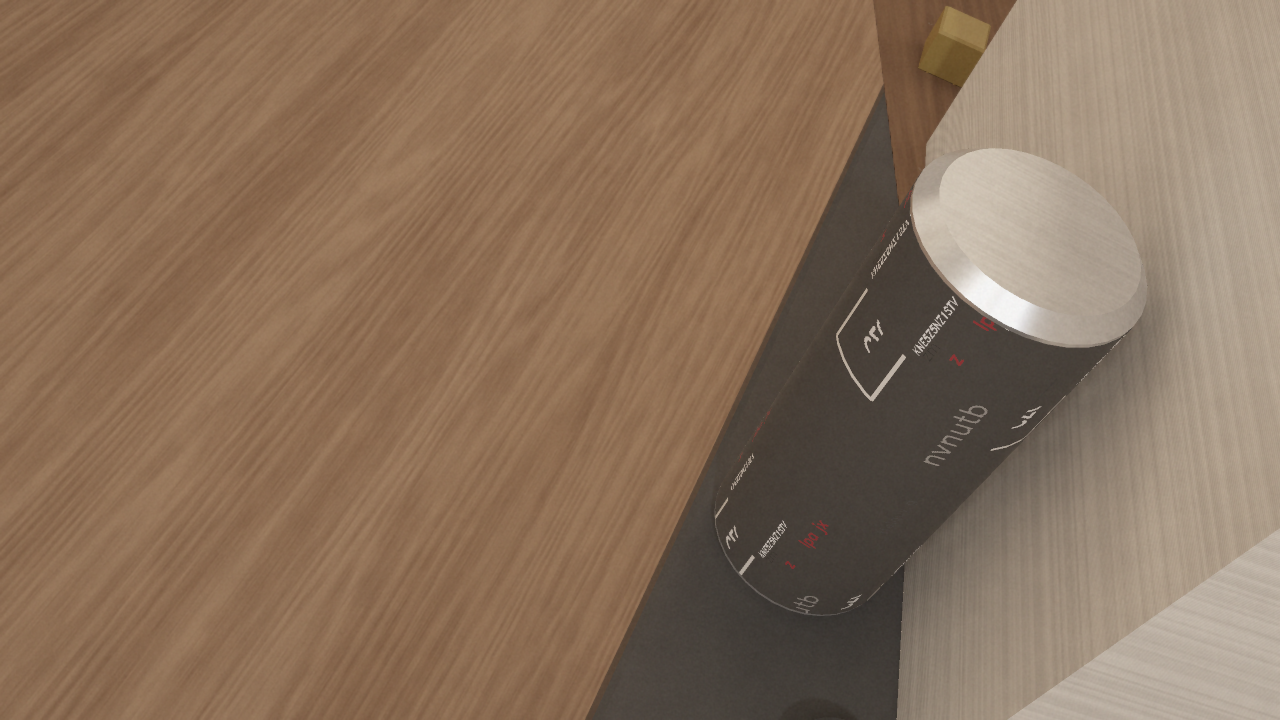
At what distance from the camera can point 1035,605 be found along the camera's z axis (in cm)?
27.2

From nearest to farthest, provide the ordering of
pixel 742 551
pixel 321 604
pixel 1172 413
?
pixel 1172 413
pixel 742 551
pixel 321 604

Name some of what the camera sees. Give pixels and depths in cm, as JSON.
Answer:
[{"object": "can", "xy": [928, 374], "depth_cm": 25.4}]

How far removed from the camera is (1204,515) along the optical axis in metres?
0.221

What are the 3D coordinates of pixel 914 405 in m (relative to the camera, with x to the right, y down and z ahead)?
(0.058, 0.010, 0.261)

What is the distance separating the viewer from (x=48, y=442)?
1192 mm

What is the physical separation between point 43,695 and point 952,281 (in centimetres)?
104.5

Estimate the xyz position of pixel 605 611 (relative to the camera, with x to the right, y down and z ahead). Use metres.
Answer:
(-0.035, 0.256, 1.250)

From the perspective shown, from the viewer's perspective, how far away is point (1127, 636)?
23.3 centimetres

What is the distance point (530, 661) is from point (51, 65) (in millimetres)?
924

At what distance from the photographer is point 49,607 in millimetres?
1101

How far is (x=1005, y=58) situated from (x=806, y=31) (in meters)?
1.585

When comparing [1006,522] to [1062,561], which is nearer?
[1062,561]

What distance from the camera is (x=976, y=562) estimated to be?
0.309 meters

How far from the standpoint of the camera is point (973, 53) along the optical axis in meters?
0.491

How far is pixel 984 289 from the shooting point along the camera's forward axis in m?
0.237

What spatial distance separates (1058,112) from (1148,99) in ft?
0.181

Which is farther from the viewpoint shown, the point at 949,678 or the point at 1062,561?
the point at 949,678
